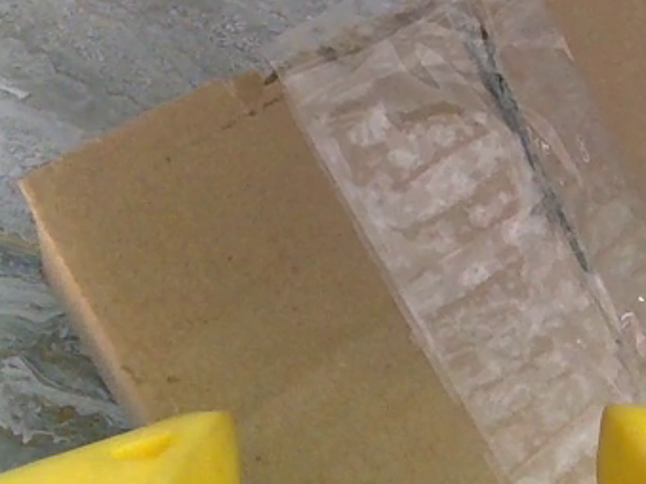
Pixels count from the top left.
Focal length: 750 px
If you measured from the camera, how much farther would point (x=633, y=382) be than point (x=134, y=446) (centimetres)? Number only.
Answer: 4.0
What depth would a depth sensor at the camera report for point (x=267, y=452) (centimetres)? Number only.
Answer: 10.7
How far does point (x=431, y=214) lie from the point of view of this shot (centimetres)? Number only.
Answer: 11.4
